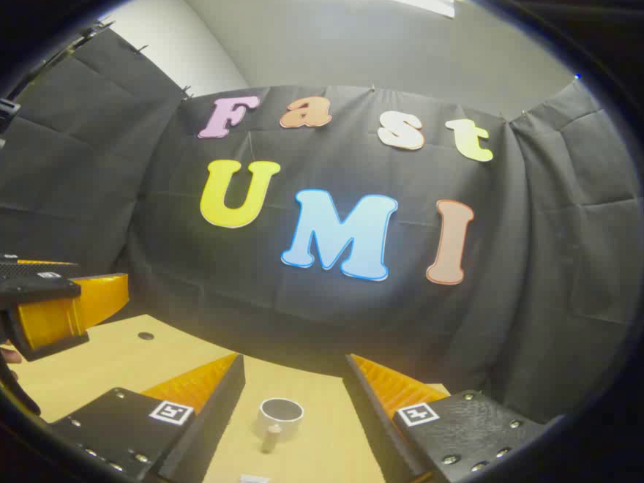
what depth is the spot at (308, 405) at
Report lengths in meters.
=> 0.427
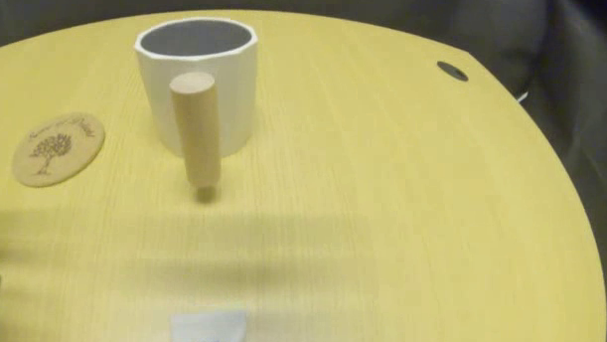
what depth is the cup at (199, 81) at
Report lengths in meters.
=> 0.141
